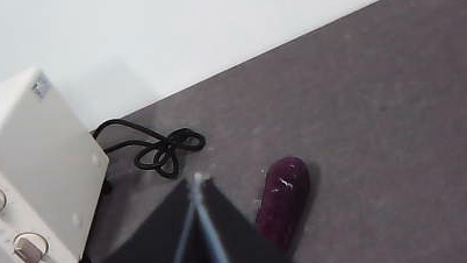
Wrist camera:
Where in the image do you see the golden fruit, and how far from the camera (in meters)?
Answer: No golden fruit visible
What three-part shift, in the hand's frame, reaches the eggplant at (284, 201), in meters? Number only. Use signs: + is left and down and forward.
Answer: (-0.082, 0.211, 0.315)
